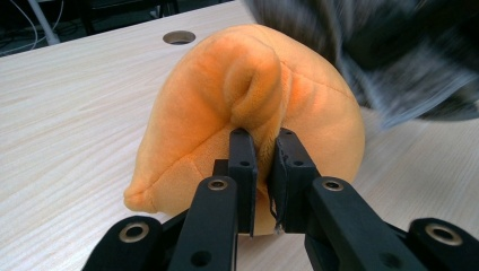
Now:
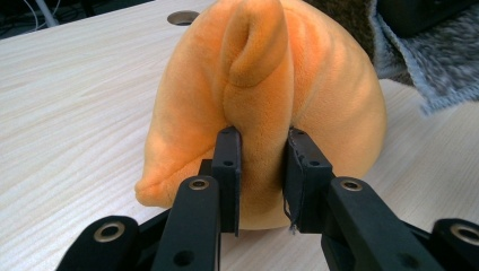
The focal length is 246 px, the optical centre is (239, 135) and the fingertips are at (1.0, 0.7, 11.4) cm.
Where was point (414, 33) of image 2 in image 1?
[374, 65]
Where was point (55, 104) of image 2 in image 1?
[55, 117]
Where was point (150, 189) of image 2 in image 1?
[135, 197]
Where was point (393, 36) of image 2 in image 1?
[358, 70]
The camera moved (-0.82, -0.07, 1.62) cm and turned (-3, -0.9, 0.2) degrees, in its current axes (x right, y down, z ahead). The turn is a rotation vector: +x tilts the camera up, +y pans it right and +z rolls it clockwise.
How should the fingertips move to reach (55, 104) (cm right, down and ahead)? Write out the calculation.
Same point in image 1: (55, 117)
Lens distortion: small
With the camera's turn undone = (55, 117) rotated by (3, 0.9, -0.2) degrees = (60, 105)
Parallax in x = 60 − 55 = 5 px, too small to triangulate
Depth ≈ 22.9 cm
Right of the camera ≈ -17.3 cm
Down from the camera ≈ -2.9 cm
From the fingertips = (right, down, depth) − fingertips = (-17.3, -2.9, 22.9) − (1.0, 0.7, 11.4) = (-18.3, -3.6, 11.5) cm
Between the fingers? no
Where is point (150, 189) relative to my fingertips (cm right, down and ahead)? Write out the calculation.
Same point in image 1: (135, 197)
Lens distortion: small
With the camera's turn undone = (135, 197) rotated by (3, 0.9, -0.2) degrees = (141, 183)
Parallax in x = 141 − 150 = -9 px, too small to triangulate
Depth ≈ 11.0 cm
Right of the camera = (x − centre x) × depth ÷ focal length = (150 − 239) × 11.0 ÷ 246 = -4.0 cm
Down from the camera = (y − centre y) × depth ÷ focal length = (189 − 135) × 11.0 ÷ 246 = 2.4 cm
From the fingertips = (right, down, depth) − fingertips = (-4.0, 2.4, 11.0) − (1.0, 0.7, 11.4) = (-5.0, 1.7, -0.4) cm
Between the fingers? maybe
